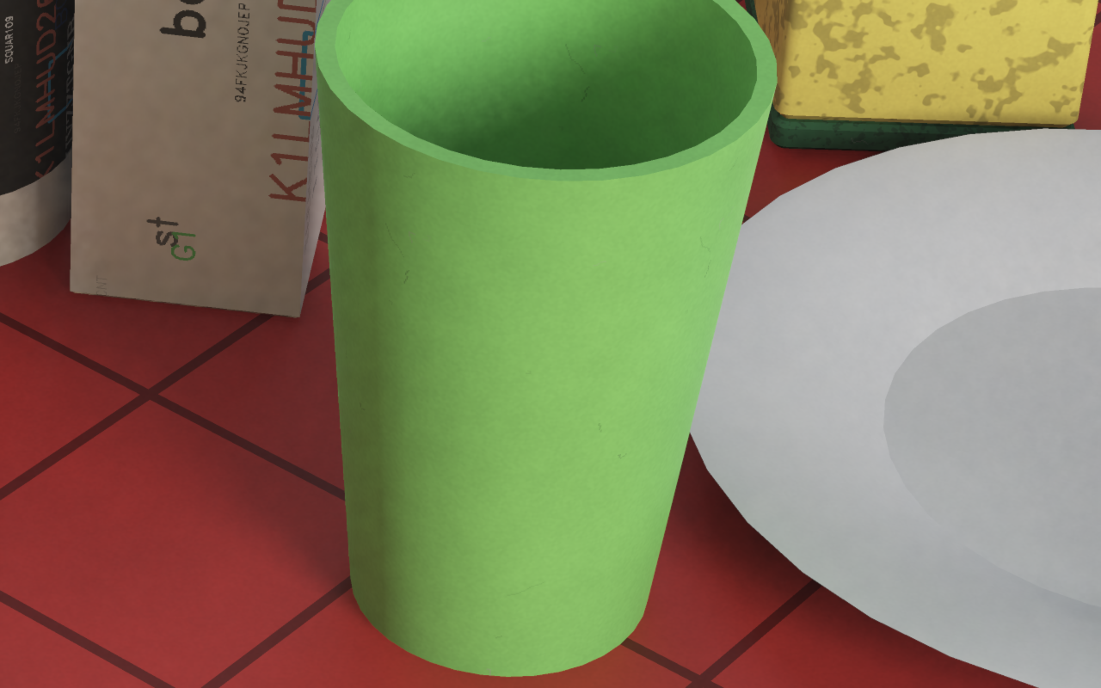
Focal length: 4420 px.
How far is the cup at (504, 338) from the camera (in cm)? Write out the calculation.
Real size ≈ 5.8 cm
Opposite edges: (335, 338), (712, 338)
Size in the image = 712 - 335 = 377 px
Depth = focal length * real size / size in the image = 4420 * 5.8 / 377 = 68.0 cm
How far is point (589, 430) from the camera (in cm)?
66.4
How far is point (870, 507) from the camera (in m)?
0.72
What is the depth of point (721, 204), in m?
0.65
